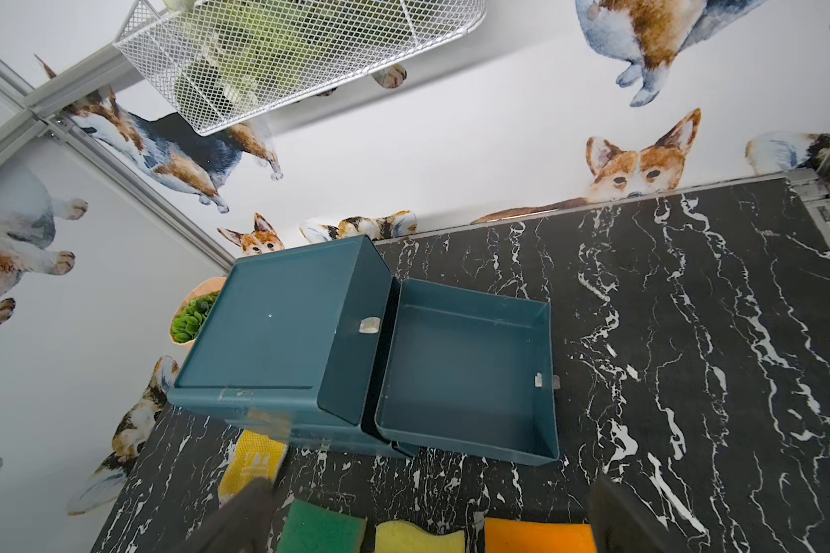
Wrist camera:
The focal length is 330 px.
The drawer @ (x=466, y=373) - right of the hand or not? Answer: Yep.
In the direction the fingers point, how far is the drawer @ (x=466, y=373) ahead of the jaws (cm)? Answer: Approximately 30.3 cm.
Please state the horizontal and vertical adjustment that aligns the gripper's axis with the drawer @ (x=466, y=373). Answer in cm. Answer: 4.3 cm right, 19.3 cm down.
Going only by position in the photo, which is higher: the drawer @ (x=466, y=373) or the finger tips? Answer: The drawer @ (x=466, y=373).
